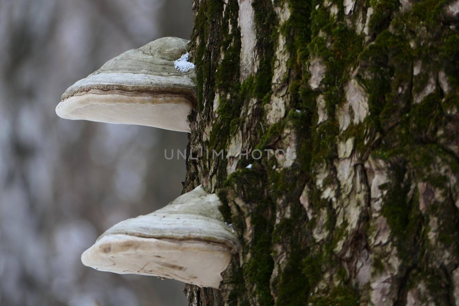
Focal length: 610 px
Report the depth value at the grey fungus cap seen at [169, 243].

That's 49.0 cm.

